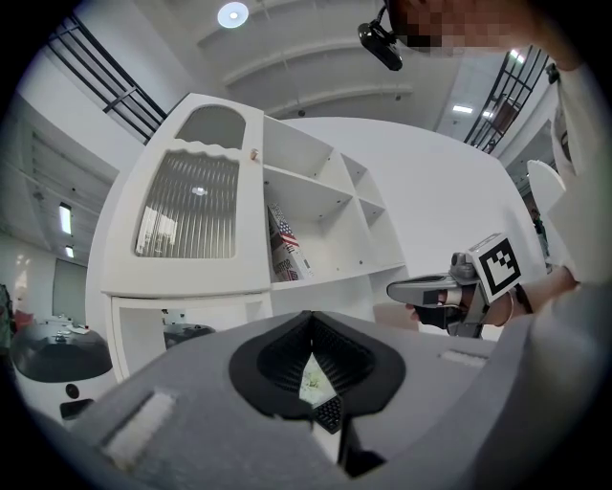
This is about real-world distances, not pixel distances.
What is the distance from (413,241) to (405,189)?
414 mm

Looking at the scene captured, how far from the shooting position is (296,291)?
0.930 metres

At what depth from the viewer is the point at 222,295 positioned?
0.213m

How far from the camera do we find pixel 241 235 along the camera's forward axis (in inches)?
10.18

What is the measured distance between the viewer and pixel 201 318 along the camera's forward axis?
42.46 inches

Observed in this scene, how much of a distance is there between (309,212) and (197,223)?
1.601 ft

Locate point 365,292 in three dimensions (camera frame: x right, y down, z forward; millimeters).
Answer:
(360, 302, 823)

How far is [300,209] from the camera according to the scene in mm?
612

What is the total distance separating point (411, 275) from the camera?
642 mm

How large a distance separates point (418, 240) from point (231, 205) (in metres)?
1.023

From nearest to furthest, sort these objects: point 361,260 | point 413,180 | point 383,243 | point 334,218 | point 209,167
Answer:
point 209,167 → point 361,260 → point 334,218 → point 383,243 → point 413,180

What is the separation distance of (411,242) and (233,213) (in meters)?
0.982

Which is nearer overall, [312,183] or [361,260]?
[312,183]

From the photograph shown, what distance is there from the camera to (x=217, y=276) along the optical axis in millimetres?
214

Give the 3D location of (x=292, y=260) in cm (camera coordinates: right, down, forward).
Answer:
(-4.2, 5.1, 41.3)

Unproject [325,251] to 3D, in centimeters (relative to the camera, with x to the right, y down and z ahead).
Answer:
(9.3, 4.0, 71.2)

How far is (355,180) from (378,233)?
0.388 meters

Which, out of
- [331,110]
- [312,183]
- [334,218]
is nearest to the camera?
[312,183]

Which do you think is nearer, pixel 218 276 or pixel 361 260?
pixel 218 276

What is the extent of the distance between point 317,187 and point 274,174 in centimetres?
16.2

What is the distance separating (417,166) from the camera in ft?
3.169

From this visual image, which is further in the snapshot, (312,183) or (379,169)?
(379,169)

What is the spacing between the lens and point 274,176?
40.8 centimetres
